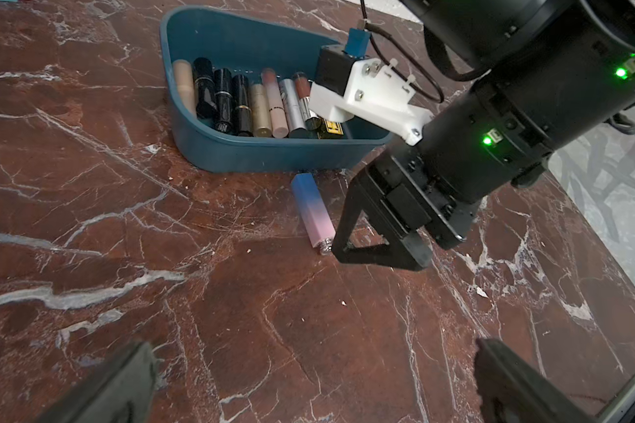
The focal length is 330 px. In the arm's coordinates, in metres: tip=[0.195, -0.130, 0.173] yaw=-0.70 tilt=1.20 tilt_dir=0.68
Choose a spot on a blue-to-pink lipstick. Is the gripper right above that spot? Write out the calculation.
Blue-to-pink lipstick: at (313, 212)
Where the gripper would land: (196, 414)
Gap right in the image ~ 0.076 m
Gap up in the image ~ 0.153 m
Image right, in the arm's axes = (cos(yaw), sin(yaw)) = (cos(-0.70), sin(-0.70)) = (0.765, -0.644)
Image up, in the arm's axes = (-sin(yaw), cos(yaw)) = (0.644, 0.765)
Move = gap right * image right + gap up * image up = 0.076 * (0.765, -0.644) + 0.153 * (0.644, 0.765) = (0.157, 0.068) m
New position = tip + move = (0.195, -0.130) + (0.157, 0.068) = (0.352, -0.062) m
Distance to move = sqrt(0.157**2 + 0.068**2) = 0.171 m
Lined up (within 0.02 m)? 0.171 >= 0.02, so no
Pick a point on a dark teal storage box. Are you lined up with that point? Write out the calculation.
Dark teal storage box: at (266, 156)
Where the gripper would land: (196, 414)
Gap right in the image ~ 0.017 m
Gap up in the image ~ 0.182 m
Image right, in the arm's axes = (cos(yaw), sin(yaw)) = (cos(-0.70), sin(-0.70)) = (0.765, -0.644)
Image up, in the arm's axes = (-sin(yaw), cos(yaw)) = (0.644, 0.765)
Move = gap right * image right + gap up * image up = 0.017 * (0.765, -0.644) + 0.182 * (0.644, 0.765) = (0.130, 0.128) m
New position = tip + move = (0.195, -0.130) + (0.130, 0.128) = (0.325, -0.002) m
Distance to move = sqrt(0.130**2 + 0.128**2) = 0.182 m
Lined up (within 0.02 m)? 0.182 >= 0.02, so no
